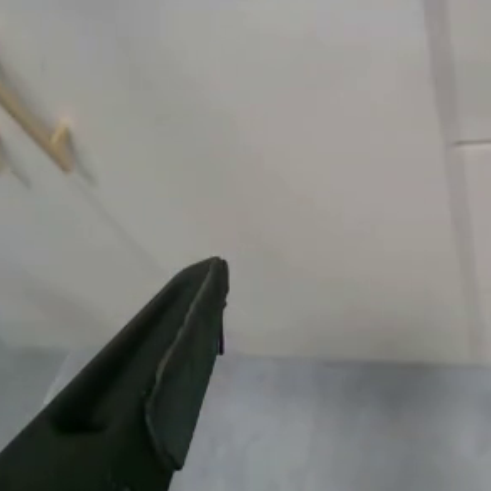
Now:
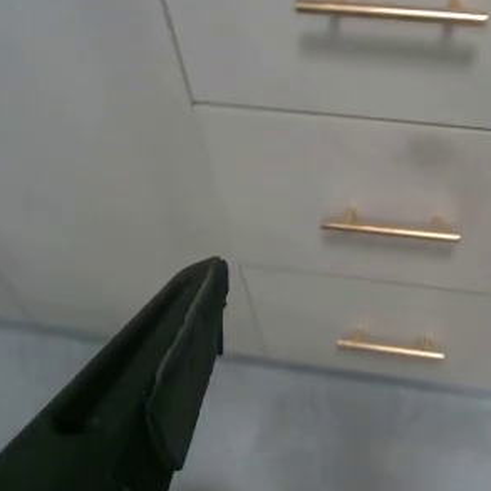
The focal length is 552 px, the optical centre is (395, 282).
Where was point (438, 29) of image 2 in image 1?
out of view
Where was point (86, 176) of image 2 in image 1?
[324, 232]
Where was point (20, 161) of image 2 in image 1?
[256, 227]
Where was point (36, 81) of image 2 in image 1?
[290, 151]
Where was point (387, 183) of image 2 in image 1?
out of view
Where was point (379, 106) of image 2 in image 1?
out of view
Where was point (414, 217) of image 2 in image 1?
out of view
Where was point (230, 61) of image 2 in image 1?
out of view
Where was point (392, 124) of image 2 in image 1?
out of view
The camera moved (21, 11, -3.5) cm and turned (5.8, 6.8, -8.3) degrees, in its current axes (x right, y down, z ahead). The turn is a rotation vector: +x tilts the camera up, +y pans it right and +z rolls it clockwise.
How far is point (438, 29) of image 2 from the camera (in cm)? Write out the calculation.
Same point in image 1: out of view, so can't triangulate
Estimated depth ≈ 43.6 cm
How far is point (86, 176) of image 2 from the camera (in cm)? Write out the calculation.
Same point in image 1: (324, 232)
Lens distortion: small
Without the rotation = (324, 232) rotated by (-5.8, -6.8, 8.3) degrees = (261, 273)
Disparity in x = 261 - 86 = 175 px
Pixels from centre = 261 - 395 = -134 px
Depth = (focal length × move right - pixels from centre × move ahead) / disparity = (552 × 21 - (-134) × (-3.5)) / 175 = (11592 - 469) / 175 = 11123 / 175 = 63.6 cm
